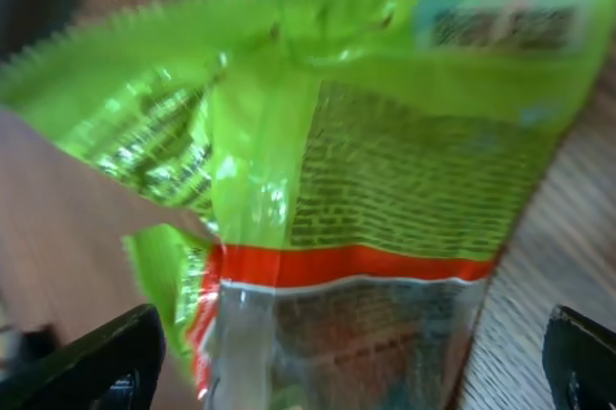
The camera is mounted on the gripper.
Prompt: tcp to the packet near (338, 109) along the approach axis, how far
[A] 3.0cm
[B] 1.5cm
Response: [B]

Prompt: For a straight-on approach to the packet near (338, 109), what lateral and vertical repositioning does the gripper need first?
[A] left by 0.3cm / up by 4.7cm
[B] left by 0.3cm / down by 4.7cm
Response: [A]

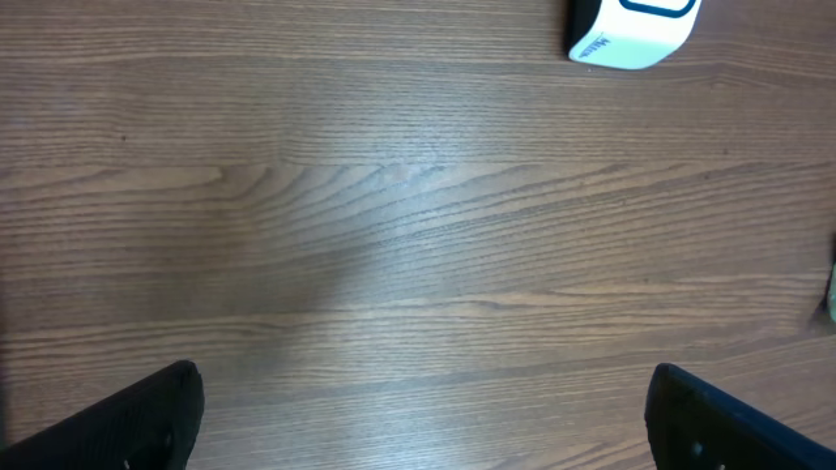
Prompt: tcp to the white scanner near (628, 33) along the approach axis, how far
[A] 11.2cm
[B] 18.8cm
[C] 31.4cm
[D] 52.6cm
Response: [C]

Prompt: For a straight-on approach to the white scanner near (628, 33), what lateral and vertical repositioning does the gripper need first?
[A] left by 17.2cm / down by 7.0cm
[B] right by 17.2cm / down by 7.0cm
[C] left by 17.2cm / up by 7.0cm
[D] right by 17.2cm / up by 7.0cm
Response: [D]

